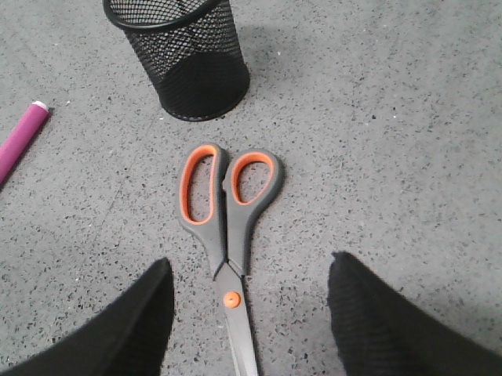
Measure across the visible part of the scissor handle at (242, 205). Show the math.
True size ≈ 7.5 cm
Opposite edges: (227, 245), (265, 150)
Apparent size = √((265 − 227)² + (245 − 150)²) = 102 px
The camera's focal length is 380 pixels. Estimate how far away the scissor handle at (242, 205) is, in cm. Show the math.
Depth = focal length × true size ÷ apparent size = 380 × 7.5 ÷ 102 = 27.9 cm
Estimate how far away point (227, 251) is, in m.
0.251
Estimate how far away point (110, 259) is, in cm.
26.8
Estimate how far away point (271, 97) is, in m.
0.322
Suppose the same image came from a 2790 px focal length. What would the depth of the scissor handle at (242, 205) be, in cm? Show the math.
Depth = focal length × true size ÷ apparent size = 2790 × 7.5 ÷ 102 = 205.1 cm
